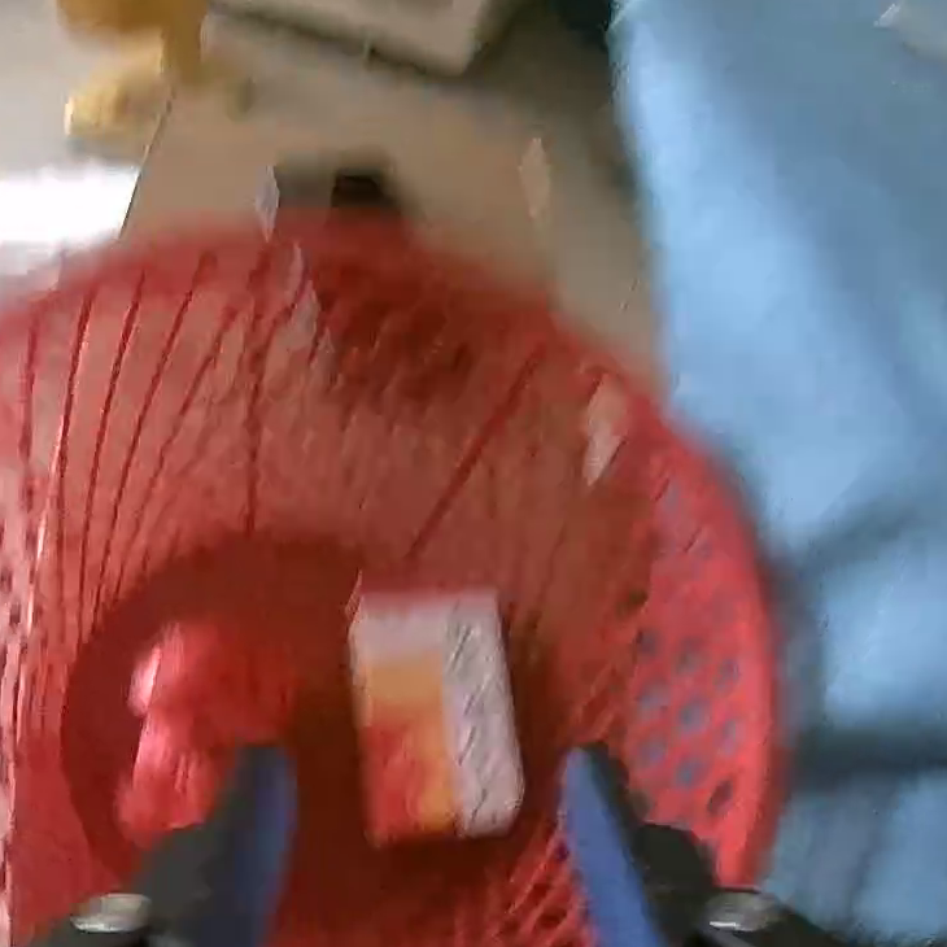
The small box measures 5.1 cm across.
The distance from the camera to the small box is 25.2 cm.
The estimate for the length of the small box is 8.1 cm.
